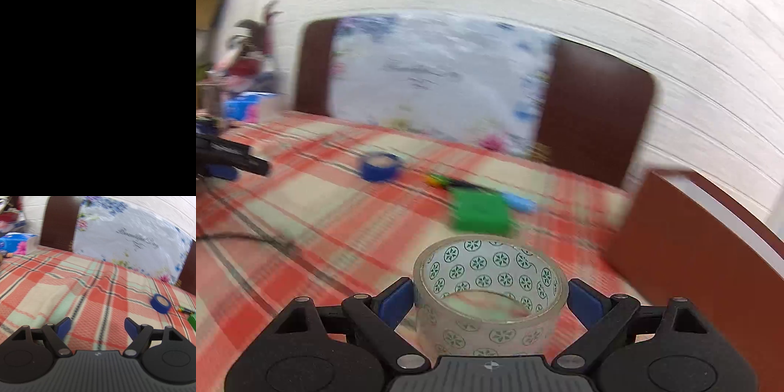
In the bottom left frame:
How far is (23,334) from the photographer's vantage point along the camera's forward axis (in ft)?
0.252

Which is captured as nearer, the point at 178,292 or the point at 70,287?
the point at 70,287

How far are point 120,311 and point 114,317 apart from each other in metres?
0.024

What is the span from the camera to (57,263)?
29.2 cm

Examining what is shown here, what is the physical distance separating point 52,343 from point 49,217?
493 mm

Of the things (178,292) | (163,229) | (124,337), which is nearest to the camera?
(124,337)

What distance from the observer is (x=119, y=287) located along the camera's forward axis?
0.889 ft

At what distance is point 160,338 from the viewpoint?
8.1cm

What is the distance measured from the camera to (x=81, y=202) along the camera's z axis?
0.316 metres

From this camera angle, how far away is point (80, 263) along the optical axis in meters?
0.328

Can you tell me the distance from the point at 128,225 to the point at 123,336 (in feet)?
1.219

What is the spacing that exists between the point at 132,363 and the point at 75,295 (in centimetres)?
16.7

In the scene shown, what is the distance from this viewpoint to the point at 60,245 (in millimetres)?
422

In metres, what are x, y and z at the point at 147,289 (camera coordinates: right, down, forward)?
(0.144, -0.015, 0.305)

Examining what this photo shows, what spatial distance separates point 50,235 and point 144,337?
0.493 meters

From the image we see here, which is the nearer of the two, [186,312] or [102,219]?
[186,312]

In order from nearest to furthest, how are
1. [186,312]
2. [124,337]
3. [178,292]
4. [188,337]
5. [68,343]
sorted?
1. [68,343]
2. [124,337]
3. [188,337]
4. [186,312]
5. [178,292]

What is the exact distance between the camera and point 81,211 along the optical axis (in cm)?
33.6

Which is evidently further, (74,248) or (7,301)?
(74,248)

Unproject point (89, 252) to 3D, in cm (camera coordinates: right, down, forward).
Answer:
(-3.5, -16.6, 42.5)

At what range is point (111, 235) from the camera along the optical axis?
37.5 centimetres

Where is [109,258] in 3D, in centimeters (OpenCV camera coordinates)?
(4.6, -14.0, 42.7)

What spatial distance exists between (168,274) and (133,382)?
19.51 inches
